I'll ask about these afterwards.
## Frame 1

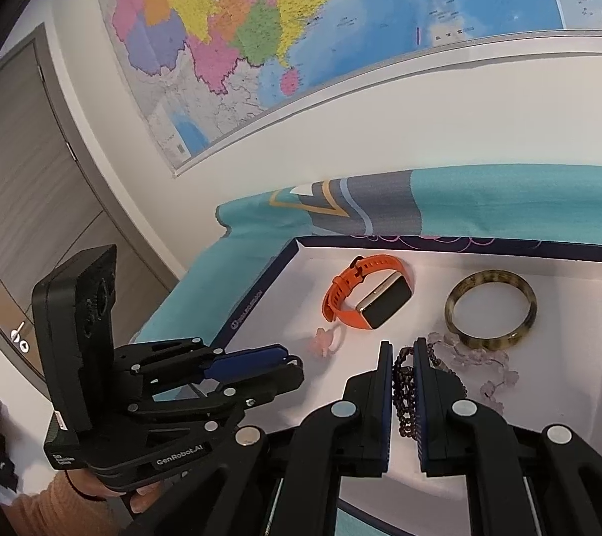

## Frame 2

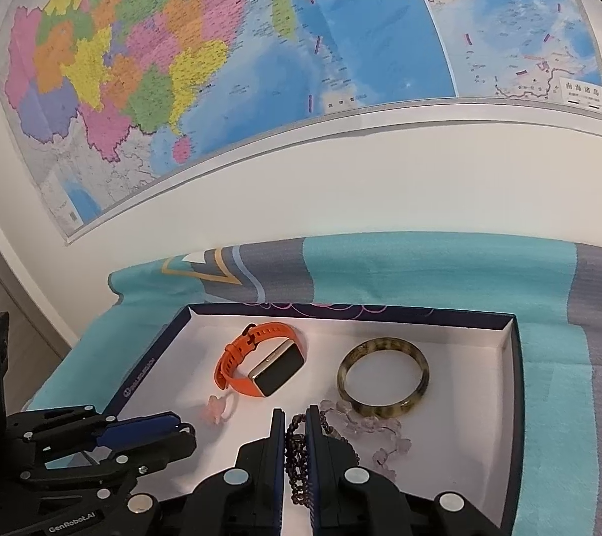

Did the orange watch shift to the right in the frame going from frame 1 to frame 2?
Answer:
no
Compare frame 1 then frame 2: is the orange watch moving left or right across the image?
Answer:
left
